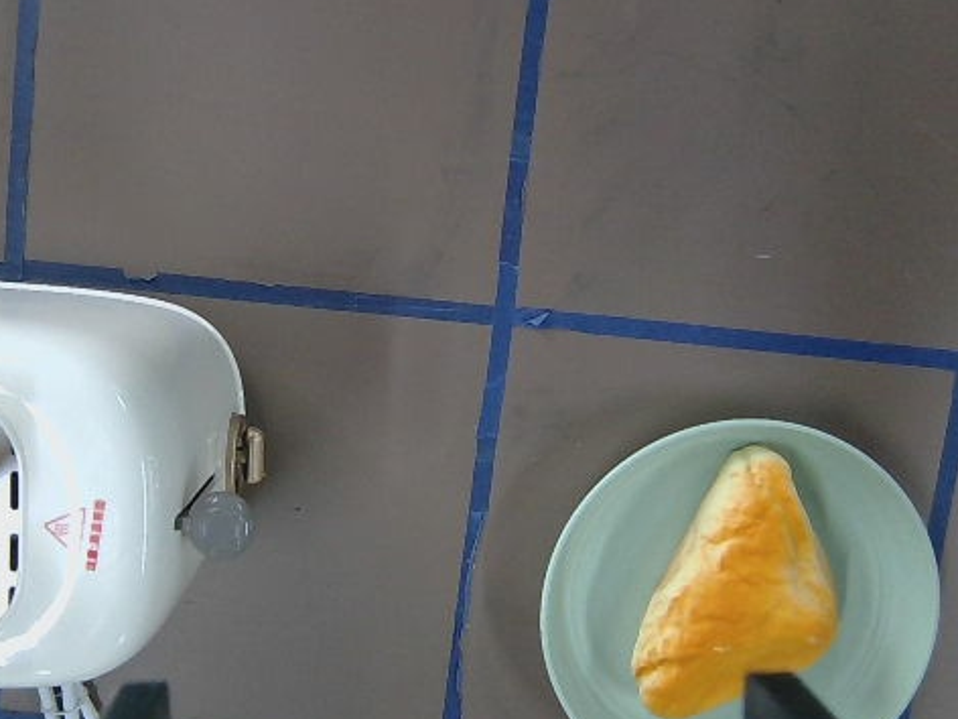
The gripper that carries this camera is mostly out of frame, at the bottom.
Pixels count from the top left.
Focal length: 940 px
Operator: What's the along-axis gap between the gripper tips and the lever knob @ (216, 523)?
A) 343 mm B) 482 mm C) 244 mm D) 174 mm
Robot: D
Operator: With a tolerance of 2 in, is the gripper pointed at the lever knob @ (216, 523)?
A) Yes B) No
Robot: B
